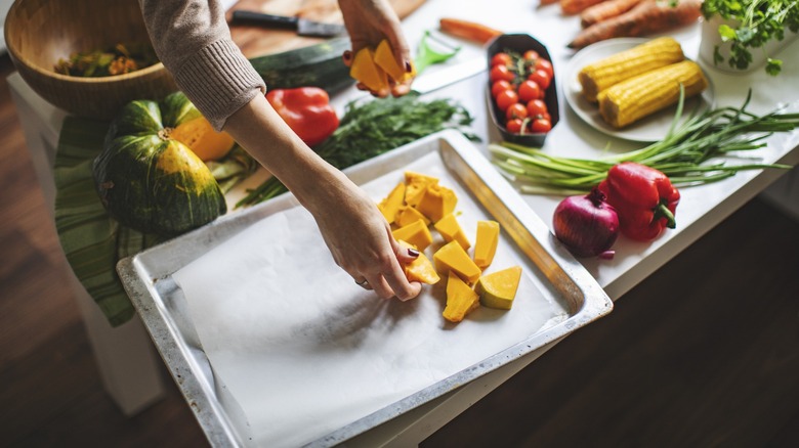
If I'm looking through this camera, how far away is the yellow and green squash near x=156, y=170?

88.3 cm

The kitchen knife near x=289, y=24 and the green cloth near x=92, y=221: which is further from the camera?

The kitchen knife

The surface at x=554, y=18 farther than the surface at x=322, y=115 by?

20.0 cm

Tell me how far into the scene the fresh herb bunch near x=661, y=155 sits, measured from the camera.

97.7 cm

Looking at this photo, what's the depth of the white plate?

106.2 cm

